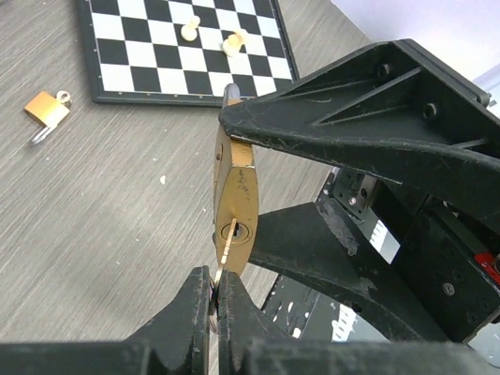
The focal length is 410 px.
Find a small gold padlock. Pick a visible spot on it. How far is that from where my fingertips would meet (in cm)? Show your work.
Where the fingertips would meet: pixel (210, 276), depth ≈ 14.9 cm
Small gold padlock: pixel (46, 108), depth ≈ 44.4 cm
Ahead = object depth - fingertip depth = 44.4 - 14.9 = 29.5 cm
Right of the fingertips ≈ -18.7 cm
Down from the fingertips ≈ -14.8 cm
Total distance = sqrt(ahead^2 + right^2 + down^2) = sqrt(29.5^2 + (-18.7)^2 + (-14.8)^2) = 37.9 cm
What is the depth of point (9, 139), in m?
0.430
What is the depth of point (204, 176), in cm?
52.2
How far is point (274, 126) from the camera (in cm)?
15.6
